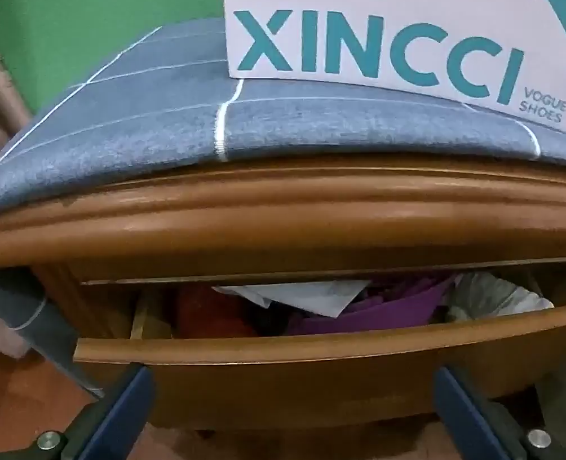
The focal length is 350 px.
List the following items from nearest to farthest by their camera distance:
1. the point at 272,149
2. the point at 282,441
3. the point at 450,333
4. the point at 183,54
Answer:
1. the point at 272,149
2. the point at 450,333
3. the point at 183,54
4. the point at 282,441

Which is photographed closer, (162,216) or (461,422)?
(461,422)

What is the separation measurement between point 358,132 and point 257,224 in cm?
6.2

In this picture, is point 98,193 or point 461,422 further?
point 98,193

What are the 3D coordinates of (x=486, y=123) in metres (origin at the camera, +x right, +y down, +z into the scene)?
(0.113, -0.063, 0.166)

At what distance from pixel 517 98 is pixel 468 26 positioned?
6.0 centimetres

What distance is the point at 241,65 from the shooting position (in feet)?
0.695

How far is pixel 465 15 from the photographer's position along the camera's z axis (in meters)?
0.155

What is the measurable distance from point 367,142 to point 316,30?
0.093 m

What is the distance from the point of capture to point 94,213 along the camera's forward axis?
0.498 feet

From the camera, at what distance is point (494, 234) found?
0.159 meters

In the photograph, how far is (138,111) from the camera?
186 mm

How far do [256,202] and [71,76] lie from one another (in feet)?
1.960

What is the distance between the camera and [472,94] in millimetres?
189

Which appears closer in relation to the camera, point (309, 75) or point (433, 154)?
point (433, 154)

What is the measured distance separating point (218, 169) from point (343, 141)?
56 mm

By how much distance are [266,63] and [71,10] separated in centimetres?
52.5

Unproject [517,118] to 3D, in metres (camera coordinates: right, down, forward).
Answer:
(0.152, -0.078, 0.182)

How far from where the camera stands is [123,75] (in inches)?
10.32

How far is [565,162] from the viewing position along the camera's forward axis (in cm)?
15.3

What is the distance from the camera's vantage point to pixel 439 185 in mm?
152

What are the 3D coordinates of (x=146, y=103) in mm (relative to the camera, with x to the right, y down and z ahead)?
(-85, -81, 197)

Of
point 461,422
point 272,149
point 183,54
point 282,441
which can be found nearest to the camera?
point 461,422
